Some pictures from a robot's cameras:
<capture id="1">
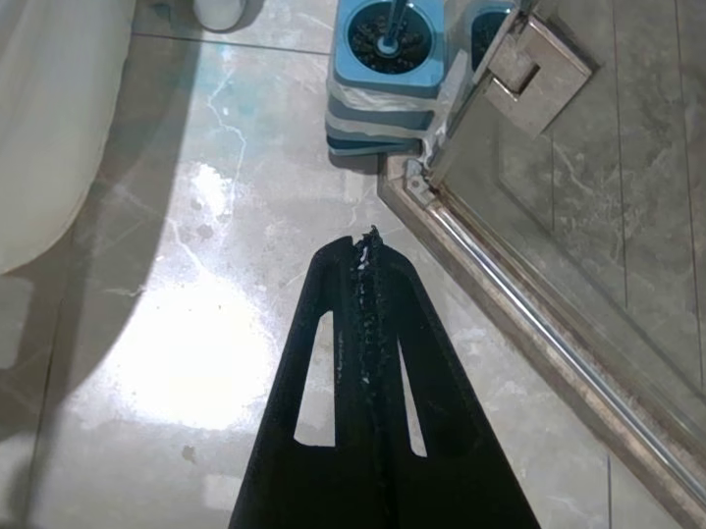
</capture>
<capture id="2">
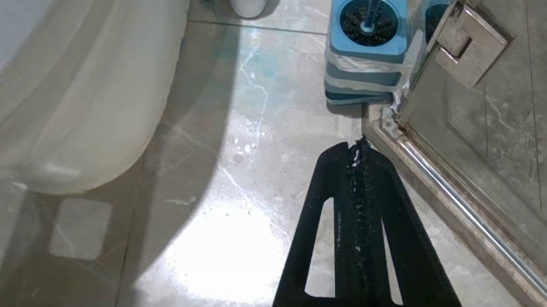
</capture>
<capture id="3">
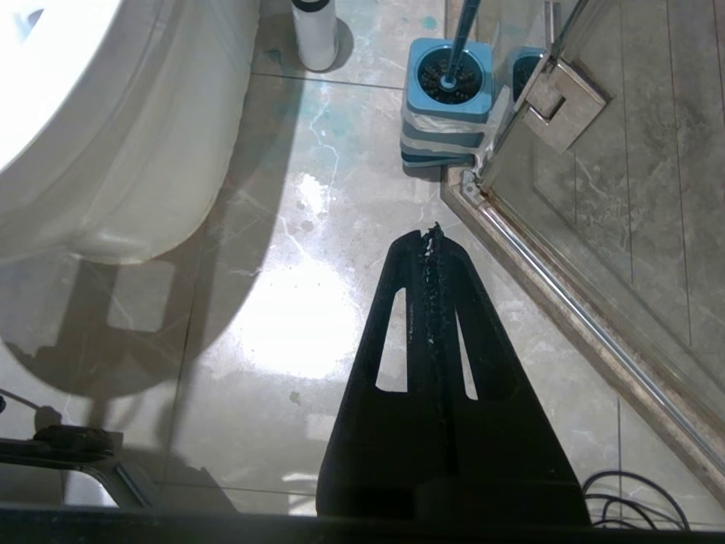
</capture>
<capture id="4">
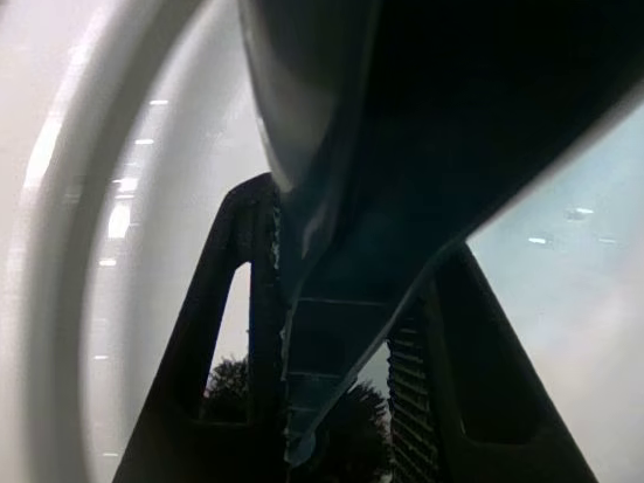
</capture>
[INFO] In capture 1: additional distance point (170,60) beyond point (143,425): 126 mm.
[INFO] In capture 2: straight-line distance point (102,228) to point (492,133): 551 mm.
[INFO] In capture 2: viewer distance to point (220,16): 833 mm.
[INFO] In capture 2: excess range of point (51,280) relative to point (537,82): 239 mm.
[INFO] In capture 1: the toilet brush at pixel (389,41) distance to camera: 598 mm.
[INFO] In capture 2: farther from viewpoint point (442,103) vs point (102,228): Point (102,228).
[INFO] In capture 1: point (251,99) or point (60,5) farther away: Point (251,99).
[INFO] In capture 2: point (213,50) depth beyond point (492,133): 274 mm.
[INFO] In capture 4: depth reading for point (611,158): 383 mm.
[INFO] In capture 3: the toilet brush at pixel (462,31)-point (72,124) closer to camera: Point (72,124).
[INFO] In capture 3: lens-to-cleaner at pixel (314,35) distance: 685 mm.
